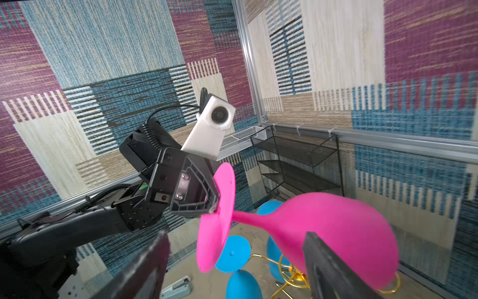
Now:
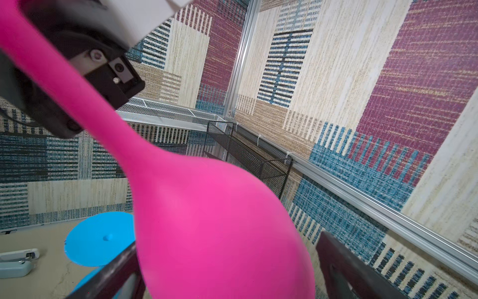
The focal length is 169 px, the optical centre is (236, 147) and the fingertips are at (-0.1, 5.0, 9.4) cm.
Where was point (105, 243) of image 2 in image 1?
[231, 257]
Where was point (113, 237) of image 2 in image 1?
[234, 252]
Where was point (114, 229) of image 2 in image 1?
[232, 247]
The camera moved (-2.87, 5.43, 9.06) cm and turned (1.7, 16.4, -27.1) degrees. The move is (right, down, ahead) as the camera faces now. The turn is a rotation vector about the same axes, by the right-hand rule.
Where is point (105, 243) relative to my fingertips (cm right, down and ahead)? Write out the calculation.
Match in image 1: (231, 257)
Lens distortion: small, but non-square pixels can throw off triangulation
Estimated depth ≈ 19.5 cm
Right of the camera ≈ -15.2 cm
Down from the camera ≈ 10.4 cm
Offset = (right, down, depth) − fingertips = (-15.2, 10.4, 19.5) − (-0.1, 5.0, 9.4) = (-15.1, 5.4, 10.1) cm
Would closing now pinch that exact spot? no
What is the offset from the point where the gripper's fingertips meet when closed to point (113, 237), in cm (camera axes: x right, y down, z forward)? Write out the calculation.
Match in image 1: (234, 252)
Lens distortion: small, but non-square pixels can throw off triangulation
Estimated depth ≈ 20.4 cm
Right of the camera ≈ -15.0 cm
Down from the camera ≈ 10.2 cm
Offset = (right, down, depth) − fingertips = (-15.0, 10.2, 20.4) − (-0.1, 5.0, 9.4) = (-14.9, 5.2, 11.0) cm
Would closing now pinch that exact spot? no
